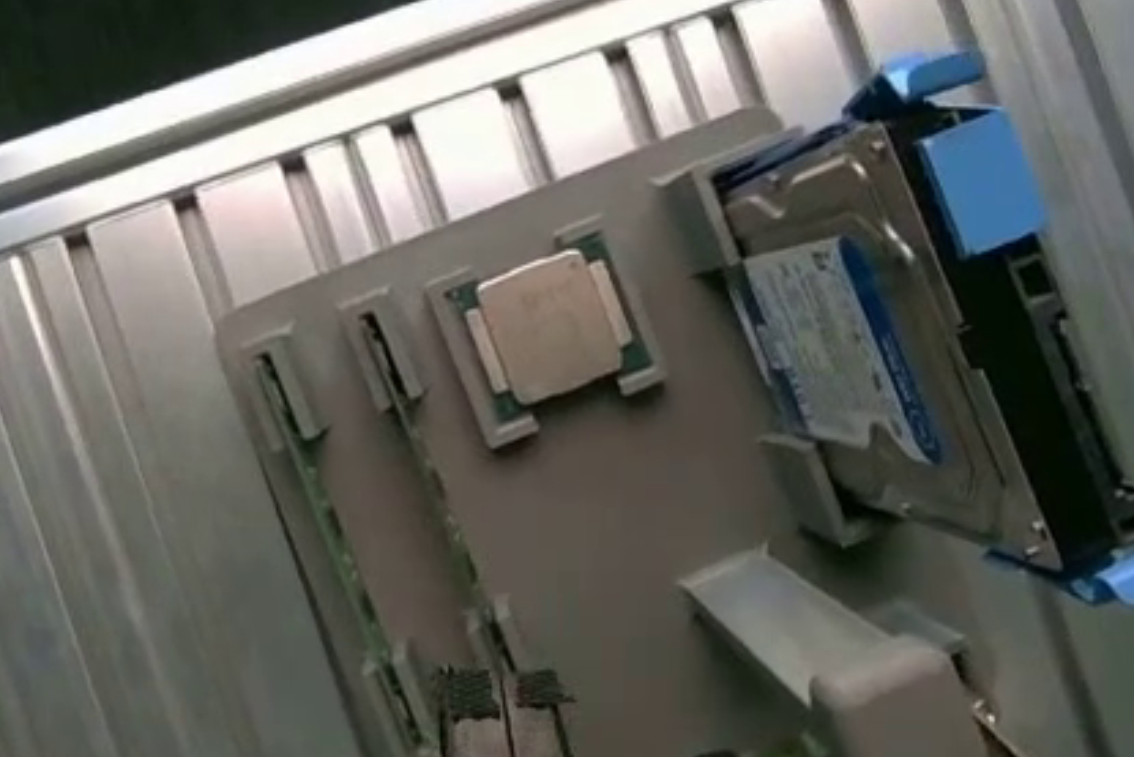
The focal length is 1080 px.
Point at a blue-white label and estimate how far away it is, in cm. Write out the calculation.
Position in the image: (834, 362)
Endpoints: (789, 250), (867, 445)
Span in pixels = √((867 − 789)² + (445 − 250)²) = 210 px
Real span ≈ 5.7 cm
Distance = focal length × real span ÷ span in pixels = 1080 × 5.7 ÷ 210 = 29.3 cm
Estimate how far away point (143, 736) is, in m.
0.367
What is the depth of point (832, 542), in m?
0.337
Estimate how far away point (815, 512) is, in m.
0.342
